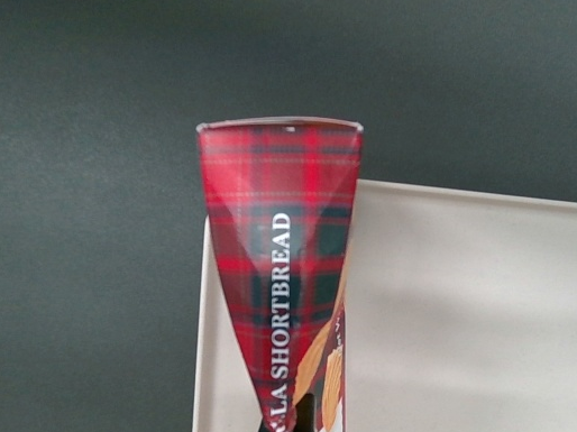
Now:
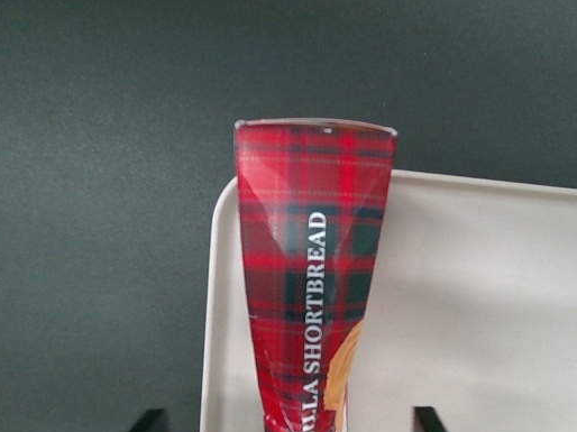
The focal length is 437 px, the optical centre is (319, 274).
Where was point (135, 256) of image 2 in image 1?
[136, 256]
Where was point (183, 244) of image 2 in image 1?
[179, 245]
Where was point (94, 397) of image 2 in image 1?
[98, 383]
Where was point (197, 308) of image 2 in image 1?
[191, 302]
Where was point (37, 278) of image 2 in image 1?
[48, 276]
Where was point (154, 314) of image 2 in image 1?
[152, 308]
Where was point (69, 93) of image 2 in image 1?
[78, 112]
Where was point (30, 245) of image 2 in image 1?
[42, 246]
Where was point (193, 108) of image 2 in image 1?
[188, 125]
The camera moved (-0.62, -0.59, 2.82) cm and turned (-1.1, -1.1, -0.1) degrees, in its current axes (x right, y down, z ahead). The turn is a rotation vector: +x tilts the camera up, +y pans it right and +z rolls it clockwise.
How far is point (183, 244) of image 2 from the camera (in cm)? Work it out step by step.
Same point in image 1: (179, 245)
Lens distortion: small
With the camera's turn undone = (179, 245) rotated by (1.1, 1.1, 0.1) degrees = (188, 237)
Disparity in y = 237 - 244 = -7 px, too small to triangulate
Estimated depth ≈ 21.9 cm
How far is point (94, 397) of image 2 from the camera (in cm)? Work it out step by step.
Same point in image 1: (98, 383)
Lens distortion: small
With the camera's turn undone = (98, 383) rotated by (1.1, 1.1, 0.1) degrees = (109, 373)
Disparity in y = 373 - 397 = -24 px
Pixels from centre = 373 - 274 = 99 px
Depth = (focal length * move down - pixels from centre * move ahead) / disparity = (437 * (-0.59) - 99 * 2.82) / (-24) = (-257.83 - 279.18) / (-24) = -537.01 / (-24) = 22.4 cm
